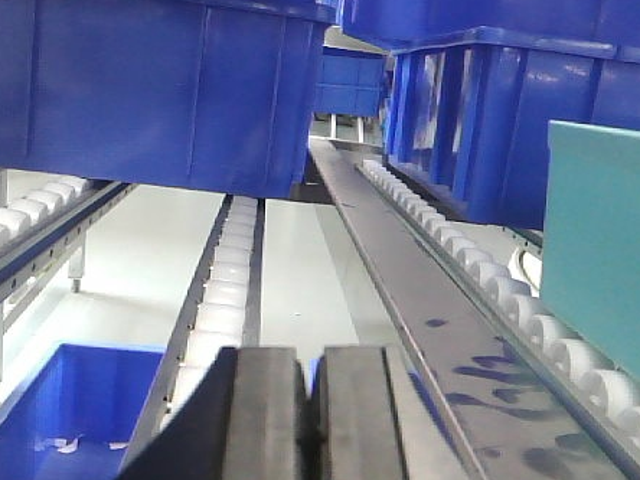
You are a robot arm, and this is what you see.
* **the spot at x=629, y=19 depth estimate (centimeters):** 80
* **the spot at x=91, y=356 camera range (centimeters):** 122
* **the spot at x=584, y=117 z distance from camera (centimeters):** 64
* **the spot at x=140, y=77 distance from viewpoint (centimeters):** 58
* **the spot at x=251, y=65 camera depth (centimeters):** 59
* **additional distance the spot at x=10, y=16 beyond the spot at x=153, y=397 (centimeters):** 18
